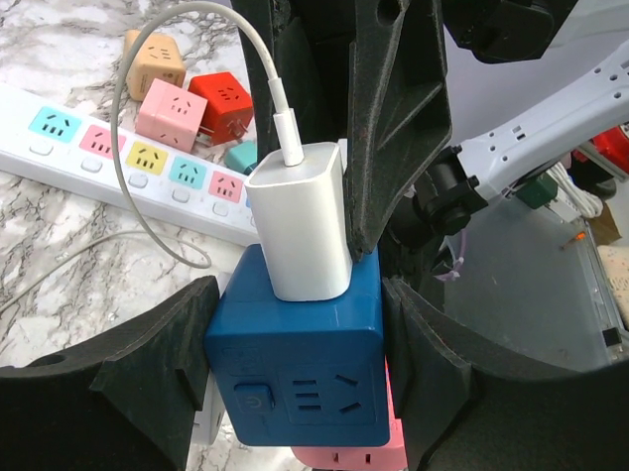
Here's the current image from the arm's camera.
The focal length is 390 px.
Operator: The spot at pixel (426, 181) is less than 11 inches from camera, true? Return a boolean.
Robot: false
Operator: Find the difference in distance from the camera, the spot at pixel (162, 223) versus the spot at pixel (377, 395).
Robot: around 10.8 inches
Operator: Less than 6 inches between the lens and the spot at pixel (4, 159)? Return a boolean.
Robot: false
Operator: Is the spot at pixel (439, 81) set back farther from the camera than the spot at pixel (112, 436)? Return a boolean.
Robot: true
Operator: What's the range from the camera to the spot at pixel (348, 249)?
Robot: around 5.4 inches
Operator: Calculate the distance from the spot at pixel (4, 159) to the spot at pixel (377, 395).
Robot: around 14.8 inches
Operator: Estimate, in the real 3D scene, the distance from the spot at pixel (426, 181) to the spot at pixel (439, 81).
Robot: around 12.7 inches
